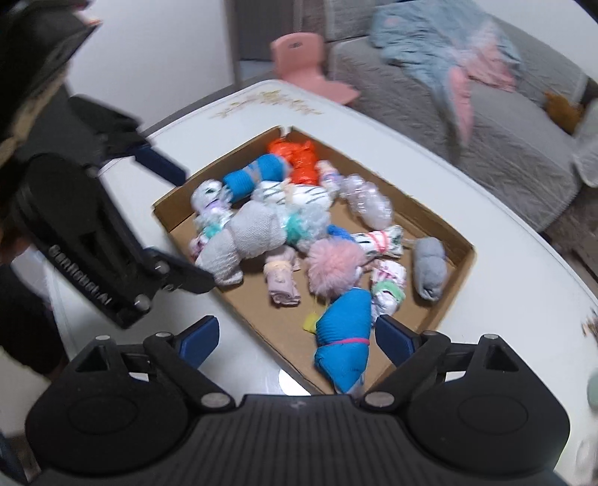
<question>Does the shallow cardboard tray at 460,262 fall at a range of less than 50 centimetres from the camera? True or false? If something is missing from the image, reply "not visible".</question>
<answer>True</answer>
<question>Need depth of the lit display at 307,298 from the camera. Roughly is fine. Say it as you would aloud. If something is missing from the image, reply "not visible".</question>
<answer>not visible</answer>
